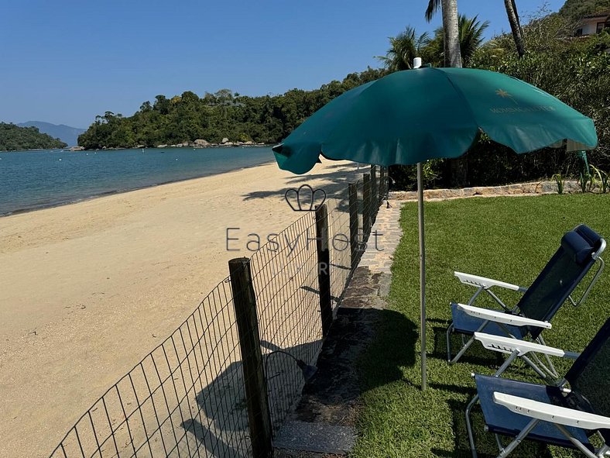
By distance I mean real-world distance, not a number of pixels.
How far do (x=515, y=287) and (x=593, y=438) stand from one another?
1224 millimetres

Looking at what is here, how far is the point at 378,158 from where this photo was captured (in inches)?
67.0

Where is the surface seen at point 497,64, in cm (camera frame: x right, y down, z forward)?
(594, -506, 1201)

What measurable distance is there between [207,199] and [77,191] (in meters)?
14.8

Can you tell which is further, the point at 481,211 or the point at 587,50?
the point at 587,50

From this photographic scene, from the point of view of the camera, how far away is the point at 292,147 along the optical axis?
6.75 feet

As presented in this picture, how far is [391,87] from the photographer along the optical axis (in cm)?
200

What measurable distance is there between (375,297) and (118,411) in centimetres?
279

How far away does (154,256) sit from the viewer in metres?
8.56

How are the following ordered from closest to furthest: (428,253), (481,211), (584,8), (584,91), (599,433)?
(599,433) → (428,253) → (481,211) → (584,91) → (584,8)

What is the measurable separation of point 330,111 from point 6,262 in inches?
418

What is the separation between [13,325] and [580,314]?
7.24 m

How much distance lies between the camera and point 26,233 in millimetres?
13000

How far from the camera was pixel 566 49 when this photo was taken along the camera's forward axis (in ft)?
58.1

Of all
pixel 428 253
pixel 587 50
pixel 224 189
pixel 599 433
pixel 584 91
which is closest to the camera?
pixel 599 433

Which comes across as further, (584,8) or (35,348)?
(584,8)

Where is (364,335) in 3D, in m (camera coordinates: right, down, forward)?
(0.55, 0.99, 3.59)

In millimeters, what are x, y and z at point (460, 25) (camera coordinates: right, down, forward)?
(6749, -8819, 16922)

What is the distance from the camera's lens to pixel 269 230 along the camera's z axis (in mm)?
9703

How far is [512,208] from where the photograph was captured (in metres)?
8.35

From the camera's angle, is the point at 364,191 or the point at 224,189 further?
the point at 224,189

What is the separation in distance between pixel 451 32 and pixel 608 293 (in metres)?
8.36

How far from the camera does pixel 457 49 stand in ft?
33.4
